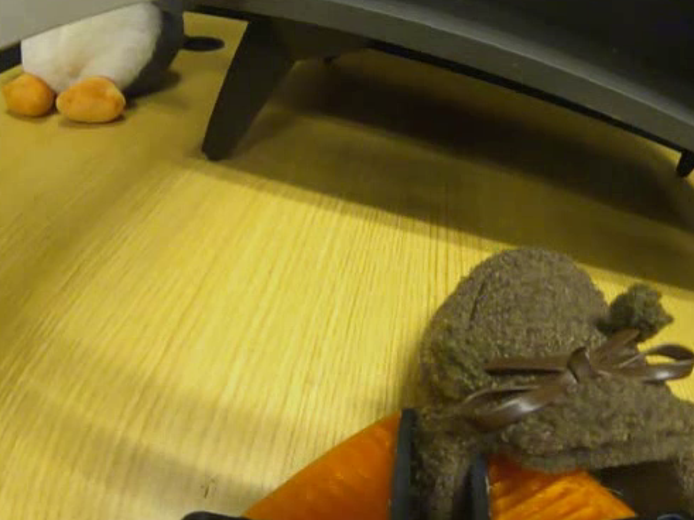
- range to the spot at (236,120): 25 centimeters
- proximity winner the spot at (85,192) vs the spot at (488,34): the spot at (488,34)
- straight-line distance the spot at (366,372) to the spot at (236,120): 18 centimeters
- the spot at (444,377) depth value: 13 centimeters
- more distant: the spot at (385,441) or the spot at (581,79): the spot at (581,79)
